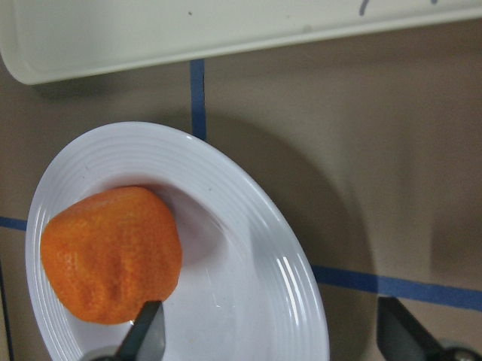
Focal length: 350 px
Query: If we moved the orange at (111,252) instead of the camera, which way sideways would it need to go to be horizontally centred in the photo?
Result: Right
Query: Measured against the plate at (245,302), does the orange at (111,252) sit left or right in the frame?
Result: Left
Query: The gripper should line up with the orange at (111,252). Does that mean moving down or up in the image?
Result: Up
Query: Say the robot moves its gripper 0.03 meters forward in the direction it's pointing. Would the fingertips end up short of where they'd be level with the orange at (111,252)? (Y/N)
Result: N
